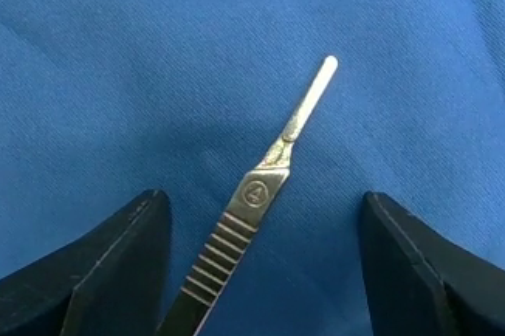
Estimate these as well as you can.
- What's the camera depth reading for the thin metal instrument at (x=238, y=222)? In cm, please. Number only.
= 15
